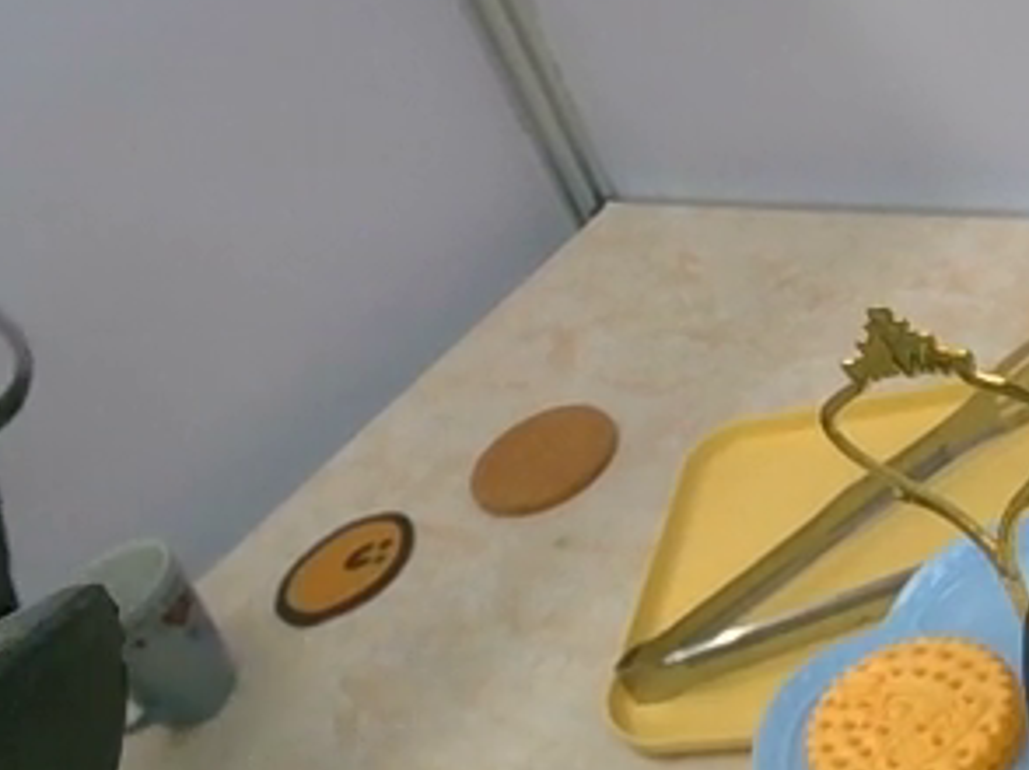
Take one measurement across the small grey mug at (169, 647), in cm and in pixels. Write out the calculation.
Physical size ~ 10.0 cm
Edge pixels: (140, 544), (191, 726)
Size in pixels = sqrt((191 - 140)**2 + (726 - 544)**2) = 189 px
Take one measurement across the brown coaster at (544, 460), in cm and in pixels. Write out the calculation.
Physical size ~ 8.9 cm
Edge pixels: (482, 502), (610, 417)
Size in pixels = sqrt((610 - 482)**2 + (502 - 417)**2) = 154 px
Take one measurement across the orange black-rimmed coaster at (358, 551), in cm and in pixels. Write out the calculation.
Physical size ~ 9.1 cm
Edge pixels: (278, 615), (412, 525)
Size in pixels = sqrt((412 - 278)**2 + (615 - 525)**2) = 161 px
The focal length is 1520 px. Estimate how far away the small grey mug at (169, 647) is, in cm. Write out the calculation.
Distance = focal length * physical size / size in pixels = 1520 * 10.0 / 189 = 80.4 cm
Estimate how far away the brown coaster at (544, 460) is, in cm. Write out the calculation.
Distance = focal length * physical size / size in pixels = 1520 * 8.9 / 154 = 87.8 cm
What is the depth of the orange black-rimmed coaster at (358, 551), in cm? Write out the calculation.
Distance = focal length * physical size / size in pixels = 1520 * 9.1 / 161 = 85.9 cm
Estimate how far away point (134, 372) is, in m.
0.948
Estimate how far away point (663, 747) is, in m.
0.648
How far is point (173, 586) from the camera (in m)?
0.779
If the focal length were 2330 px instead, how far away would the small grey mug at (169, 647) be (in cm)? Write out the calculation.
Distance = focal length * physical size / size in pixels = 2330 * 10.0 / 189 = 123.3 cm
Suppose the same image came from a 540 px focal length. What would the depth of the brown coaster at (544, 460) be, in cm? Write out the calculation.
Distance = focal length * physical size / size in pixels = 540 * 8.9 / 154 = 31.2 cm
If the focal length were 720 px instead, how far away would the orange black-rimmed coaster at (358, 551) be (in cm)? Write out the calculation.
Distance = focal length * physical size / size in pixels = 720 * 9.1 / 161 = 40.7 cm
